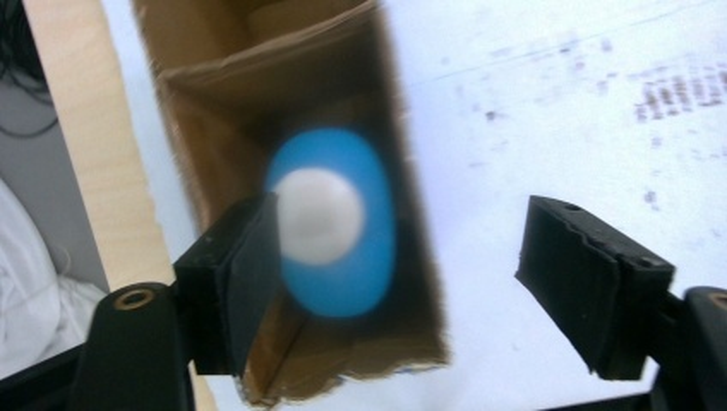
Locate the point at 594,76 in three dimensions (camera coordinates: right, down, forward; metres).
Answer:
(0.183, -0.103, 0.294)

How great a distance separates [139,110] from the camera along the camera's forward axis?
33.2cm

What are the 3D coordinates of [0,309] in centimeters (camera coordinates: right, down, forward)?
(-101.7, 29.0, 103.8)

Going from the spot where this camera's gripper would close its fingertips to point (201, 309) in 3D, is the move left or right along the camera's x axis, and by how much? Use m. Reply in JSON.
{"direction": "left", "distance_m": 0.040}

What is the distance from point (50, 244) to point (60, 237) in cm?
3.9

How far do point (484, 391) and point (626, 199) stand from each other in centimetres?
20.1

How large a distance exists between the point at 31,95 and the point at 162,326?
1402 mm

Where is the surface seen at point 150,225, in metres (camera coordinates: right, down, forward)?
(-0.202, 0.018, 0.350)

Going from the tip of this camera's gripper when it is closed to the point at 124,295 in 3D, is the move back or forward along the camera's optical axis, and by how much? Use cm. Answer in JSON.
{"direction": "back", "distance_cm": 4.6}

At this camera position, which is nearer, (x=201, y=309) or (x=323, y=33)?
(x=201, y=309)

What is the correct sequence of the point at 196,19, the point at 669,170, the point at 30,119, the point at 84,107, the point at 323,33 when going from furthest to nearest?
the point at 30,119
the point at 84,107
the point at 669,170
the point at 196,19
the point at 323,33

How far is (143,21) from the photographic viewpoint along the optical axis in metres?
0.15

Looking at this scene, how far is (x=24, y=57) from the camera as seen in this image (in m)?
1.05

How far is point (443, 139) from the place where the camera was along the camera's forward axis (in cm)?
30.8

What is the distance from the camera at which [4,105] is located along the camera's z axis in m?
1.07

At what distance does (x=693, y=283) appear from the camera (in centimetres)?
30.2

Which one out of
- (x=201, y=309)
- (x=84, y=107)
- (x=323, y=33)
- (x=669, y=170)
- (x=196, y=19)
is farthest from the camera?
(x=84, y=107)

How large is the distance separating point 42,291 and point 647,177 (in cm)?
138.3

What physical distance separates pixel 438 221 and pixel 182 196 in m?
0.23

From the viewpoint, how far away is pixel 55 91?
0.35 m

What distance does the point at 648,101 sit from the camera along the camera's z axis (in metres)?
0.29

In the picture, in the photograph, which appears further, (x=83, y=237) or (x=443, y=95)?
(x=83, y=237)

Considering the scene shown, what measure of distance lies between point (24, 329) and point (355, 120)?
1257mm

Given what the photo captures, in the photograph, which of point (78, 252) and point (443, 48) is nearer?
point (443, 48)

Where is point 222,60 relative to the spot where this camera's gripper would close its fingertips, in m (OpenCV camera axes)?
(-0.071, -0.070, 0.046)

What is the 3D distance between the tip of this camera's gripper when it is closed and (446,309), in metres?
0.23

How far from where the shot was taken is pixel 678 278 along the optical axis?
0.993ft
